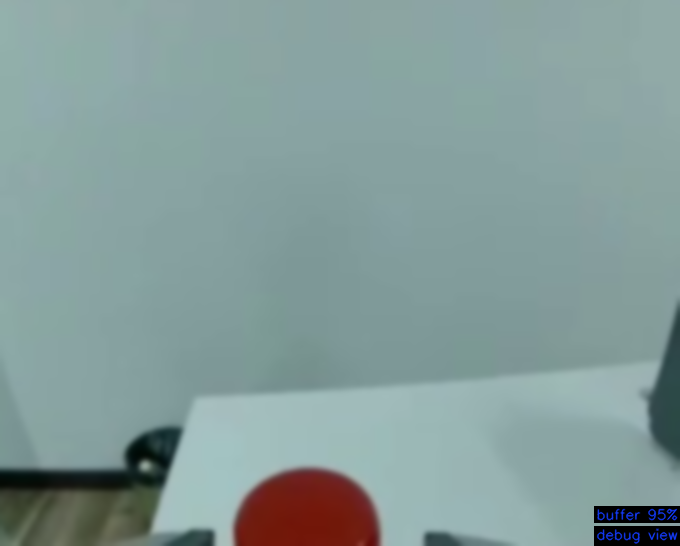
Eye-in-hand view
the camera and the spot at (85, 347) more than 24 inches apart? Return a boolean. True
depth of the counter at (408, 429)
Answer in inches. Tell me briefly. It's roughly 18.4 inches from the lens.
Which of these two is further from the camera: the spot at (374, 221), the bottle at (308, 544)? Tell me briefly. It's the spot at (374, 221).
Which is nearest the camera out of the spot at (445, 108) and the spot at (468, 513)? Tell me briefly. The spot at (468, 513) is closest.
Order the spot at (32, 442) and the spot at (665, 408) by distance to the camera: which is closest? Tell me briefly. The closer one is the spot at (665, 408).
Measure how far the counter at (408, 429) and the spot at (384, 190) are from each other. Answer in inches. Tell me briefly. About 33.0 inches, straight-line.
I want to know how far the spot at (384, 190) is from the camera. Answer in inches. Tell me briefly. About 46.4 inches.
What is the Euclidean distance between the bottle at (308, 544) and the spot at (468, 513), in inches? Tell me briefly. 12.8 inches
